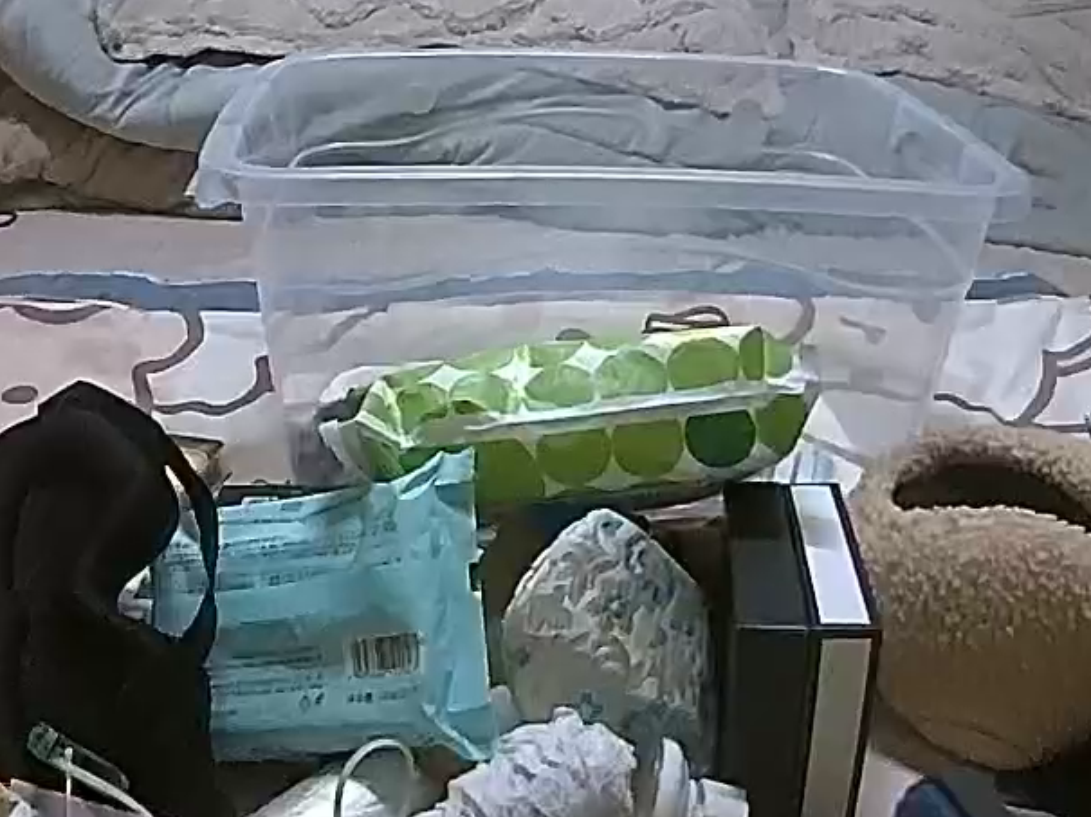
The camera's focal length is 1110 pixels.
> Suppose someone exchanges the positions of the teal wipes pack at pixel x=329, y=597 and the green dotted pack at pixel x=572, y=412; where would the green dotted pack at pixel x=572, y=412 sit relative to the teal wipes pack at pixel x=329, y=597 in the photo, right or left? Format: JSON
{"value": "left"}
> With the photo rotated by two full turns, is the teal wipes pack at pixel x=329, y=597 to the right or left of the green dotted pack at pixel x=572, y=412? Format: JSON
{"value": "left"}
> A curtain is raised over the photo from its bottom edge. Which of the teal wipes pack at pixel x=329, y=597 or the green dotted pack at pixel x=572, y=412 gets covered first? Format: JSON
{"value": "the teal wipes pack"}
